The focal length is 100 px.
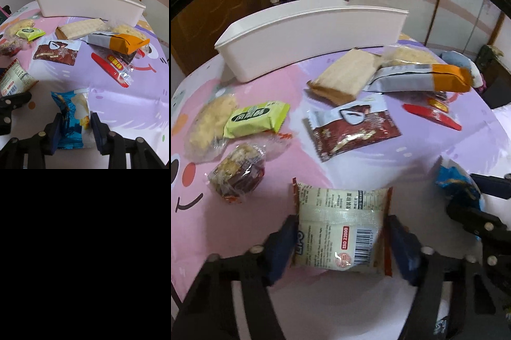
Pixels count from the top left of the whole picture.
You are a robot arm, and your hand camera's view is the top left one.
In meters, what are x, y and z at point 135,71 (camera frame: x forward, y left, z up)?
(0.162, -0.096, 0.024)

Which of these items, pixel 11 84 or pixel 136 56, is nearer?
pixel 11 84

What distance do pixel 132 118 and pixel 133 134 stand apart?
0.024m

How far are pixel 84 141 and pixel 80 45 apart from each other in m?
0.164

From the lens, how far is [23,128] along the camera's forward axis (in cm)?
11.2

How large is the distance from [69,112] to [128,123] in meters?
0.088

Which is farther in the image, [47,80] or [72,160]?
[47,80]

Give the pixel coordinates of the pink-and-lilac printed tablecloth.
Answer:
(131, 92)

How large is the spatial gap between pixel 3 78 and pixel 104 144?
0.615ft

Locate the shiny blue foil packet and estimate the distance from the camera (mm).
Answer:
(74,120), 95 mm

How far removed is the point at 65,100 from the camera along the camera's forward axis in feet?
0.334

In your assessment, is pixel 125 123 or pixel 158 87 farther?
pixel 158 87

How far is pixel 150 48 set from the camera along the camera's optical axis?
7.84 inches

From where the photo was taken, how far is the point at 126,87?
5.78 inches

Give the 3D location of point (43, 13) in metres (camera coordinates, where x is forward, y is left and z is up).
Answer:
(0.226, 0.123, 0.230)

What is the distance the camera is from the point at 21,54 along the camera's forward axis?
6.72 inches

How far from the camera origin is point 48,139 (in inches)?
2.61

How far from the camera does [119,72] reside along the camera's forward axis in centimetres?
15.1

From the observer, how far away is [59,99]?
0.102 m
